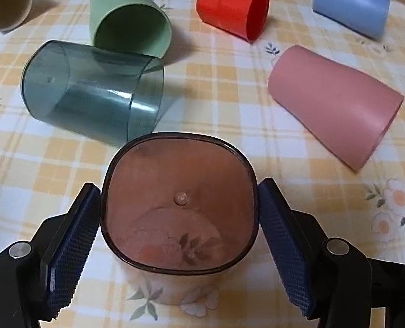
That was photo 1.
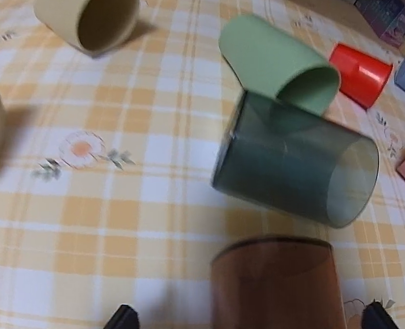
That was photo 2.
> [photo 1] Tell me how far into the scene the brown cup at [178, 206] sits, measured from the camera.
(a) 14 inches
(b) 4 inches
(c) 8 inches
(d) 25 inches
(b)
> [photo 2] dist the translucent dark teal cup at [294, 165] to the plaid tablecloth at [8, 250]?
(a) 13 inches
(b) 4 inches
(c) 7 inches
(c)
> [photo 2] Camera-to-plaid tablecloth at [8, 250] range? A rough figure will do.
6 inches.
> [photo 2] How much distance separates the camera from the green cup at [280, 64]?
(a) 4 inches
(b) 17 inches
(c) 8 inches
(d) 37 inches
(c)
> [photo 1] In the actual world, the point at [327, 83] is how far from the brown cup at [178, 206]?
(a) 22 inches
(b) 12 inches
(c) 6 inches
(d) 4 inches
(c)
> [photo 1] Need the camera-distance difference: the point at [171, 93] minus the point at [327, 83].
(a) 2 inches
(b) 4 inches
(a)
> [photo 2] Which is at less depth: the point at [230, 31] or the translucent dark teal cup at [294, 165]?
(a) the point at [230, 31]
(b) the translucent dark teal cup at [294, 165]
(b)
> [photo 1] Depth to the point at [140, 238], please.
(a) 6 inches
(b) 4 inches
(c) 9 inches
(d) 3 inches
(b)
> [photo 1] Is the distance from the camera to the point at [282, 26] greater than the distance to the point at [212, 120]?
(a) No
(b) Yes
(b)
